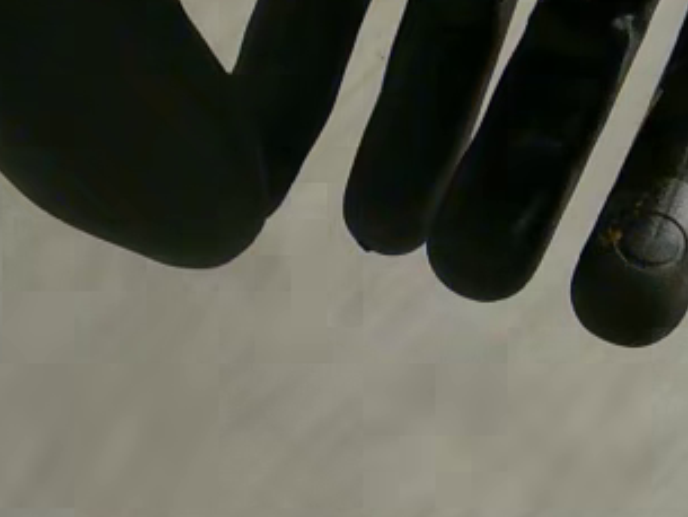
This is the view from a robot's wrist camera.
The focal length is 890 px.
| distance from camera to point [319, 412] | 23.1 in |
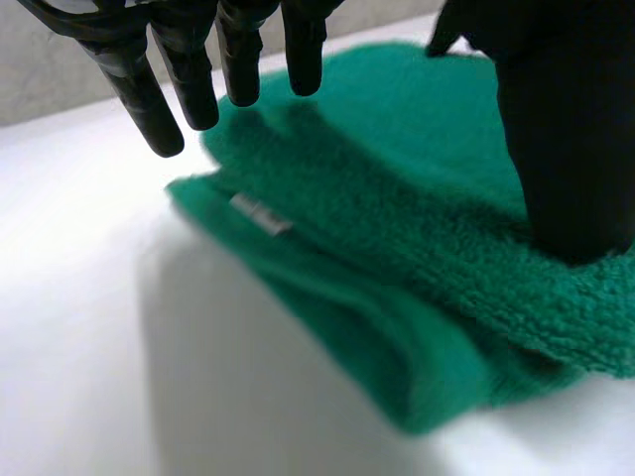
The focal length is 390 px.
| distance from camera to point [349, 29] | 27.8 in |
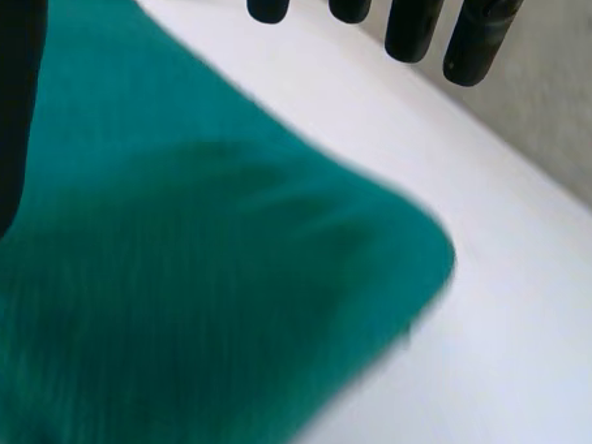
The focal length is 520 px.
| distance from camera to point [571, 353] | 15.6 in |
